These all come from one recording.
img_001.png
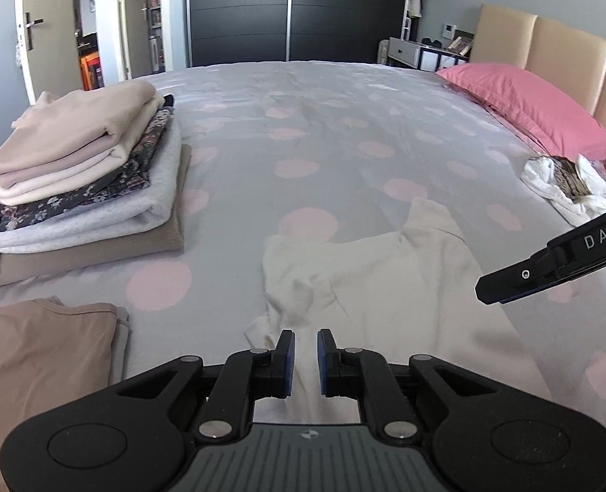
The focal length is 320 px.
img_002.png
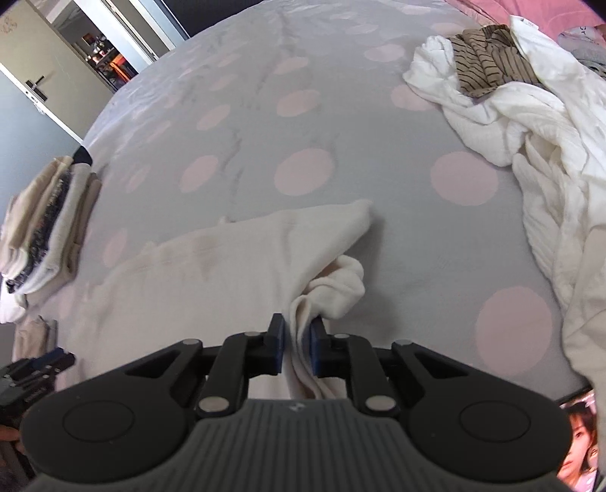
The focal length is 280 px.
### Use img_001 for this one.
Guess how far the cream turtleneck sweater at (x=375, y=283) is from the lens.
277mm

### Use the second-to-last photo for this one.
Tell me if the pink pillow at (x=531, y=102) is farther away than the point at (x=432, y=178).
Yes

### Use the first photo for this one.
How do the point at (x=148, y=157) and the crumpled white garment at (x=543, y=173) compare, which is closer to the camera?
The point at (x=148, y=157)

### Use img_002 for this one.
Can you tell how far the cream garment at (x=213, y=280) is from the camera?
289mm

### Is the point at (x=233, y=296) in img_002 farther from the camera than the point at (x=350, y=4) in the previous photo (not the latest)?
No

